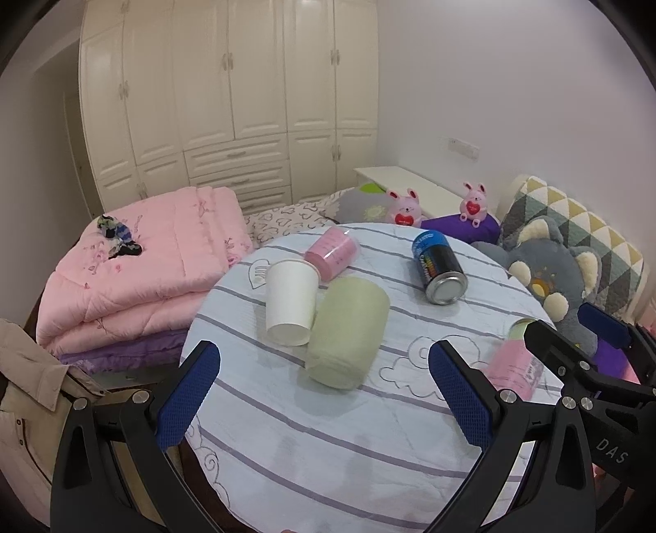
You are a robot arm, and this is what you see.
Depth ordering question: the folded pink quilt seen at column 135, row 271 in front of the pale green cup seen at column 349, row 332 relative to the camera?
No

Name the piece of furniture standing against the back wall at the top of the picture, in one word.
Wardrobe

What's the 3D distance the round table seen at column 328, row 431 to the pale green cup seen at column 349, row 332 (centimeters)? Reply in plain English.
Measured point to point, the round table seen at column 328, row 431 and the pale green cup seen at column 349, row 332 are 10.0 centimetres apart.

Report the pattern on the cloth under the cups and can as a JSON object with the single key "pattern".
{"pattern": "striped"}

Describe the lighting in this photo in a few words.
Bright, soft indoor lighting

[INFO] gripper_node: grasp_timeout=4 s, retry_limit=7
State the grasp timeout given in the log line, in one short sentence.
The grasp timeout is 4 s.

